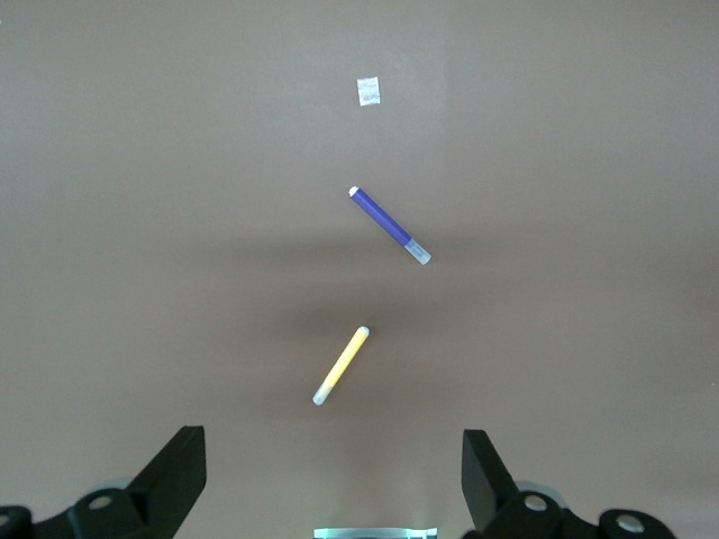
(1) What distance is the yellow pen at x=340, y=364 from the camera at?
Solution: around 59.3 centimeters
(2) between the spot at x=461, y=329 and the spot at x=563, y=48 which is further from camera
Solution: the spot at x=461, y=329
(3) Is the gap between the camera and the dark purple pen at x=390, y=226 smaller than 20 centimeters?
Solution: no
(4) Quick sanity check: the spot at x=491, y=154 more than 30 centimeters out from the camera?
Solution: yes
